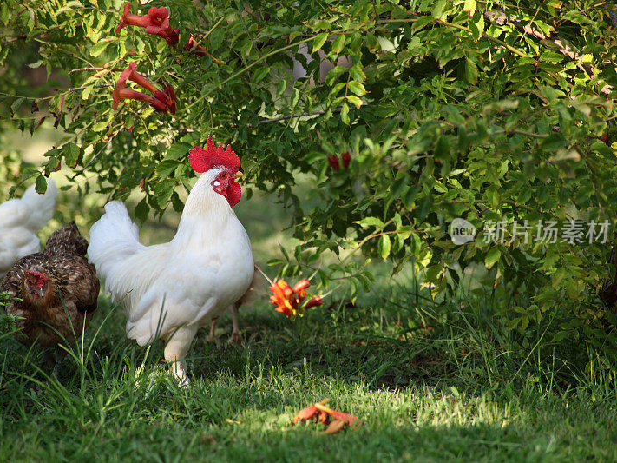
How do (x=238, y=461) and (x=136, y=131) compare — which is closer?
(x=238, y=461)

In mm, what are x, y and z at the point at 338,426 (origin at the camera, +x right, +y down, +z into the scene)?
(133, 855, 5209)

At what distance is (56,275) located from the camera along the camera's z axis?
286 inches

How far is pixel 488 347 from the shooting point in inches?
285

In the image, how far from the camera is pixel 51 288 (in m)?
6.96

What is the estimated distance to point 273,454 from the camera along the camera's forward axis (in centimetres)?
478

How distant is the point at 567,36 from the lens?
22.7 ft

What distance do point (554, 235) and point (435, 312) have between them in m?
2.46

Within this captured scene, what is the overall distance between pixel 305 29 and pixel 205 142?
1460mm

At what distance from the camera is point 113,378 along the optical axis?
6.29 metres

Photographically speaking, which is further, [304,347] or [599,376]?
[304,347]

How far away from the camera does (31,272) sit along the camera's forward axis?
22.8 feet

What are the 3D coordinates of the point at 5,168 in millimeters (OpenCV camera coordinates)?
(-3275, -676, 12818)

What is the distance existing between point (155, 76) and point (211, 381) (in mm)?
1846

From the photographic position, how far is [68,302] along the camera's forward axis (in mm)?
7215

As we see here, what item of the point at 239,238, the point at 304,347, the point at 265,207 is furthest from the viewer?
the point at 265,207

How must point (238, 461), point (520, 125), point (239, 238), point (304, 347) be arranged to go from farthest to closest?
point (304, 347) > point (239, 238) > point (520, 125) > point (238, 461)

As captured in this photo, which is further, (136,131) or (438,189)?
(136,131)

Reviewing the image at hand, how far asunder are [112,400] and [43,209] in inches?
160

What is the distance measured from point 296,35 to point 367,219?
3.27ft

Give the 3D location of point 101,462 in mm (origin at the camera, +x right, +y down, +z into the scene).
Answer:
(-808, 903, 4640)

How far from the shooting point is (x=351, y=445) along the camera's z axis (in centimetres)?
496

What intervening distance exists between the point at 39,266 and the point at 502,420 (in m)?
3.21
